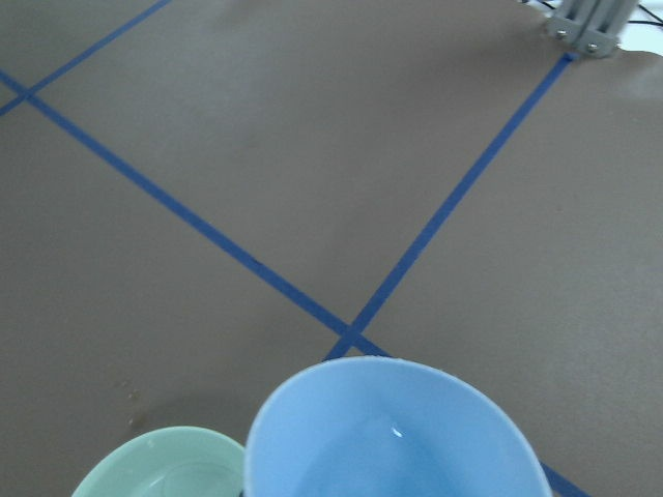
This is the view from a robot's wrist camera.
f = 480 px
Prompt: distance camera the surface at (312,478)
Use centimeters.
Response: 17.5

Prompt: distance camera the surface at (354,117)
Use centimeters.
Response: 46.3

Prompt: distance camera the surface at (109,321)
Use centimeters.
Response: 36.4

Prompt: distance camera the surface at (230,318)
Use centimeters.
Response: 36.1

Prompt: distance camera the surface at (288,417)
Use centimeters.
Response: 16.5

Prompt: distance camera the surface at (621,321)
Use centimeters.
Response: 34.6

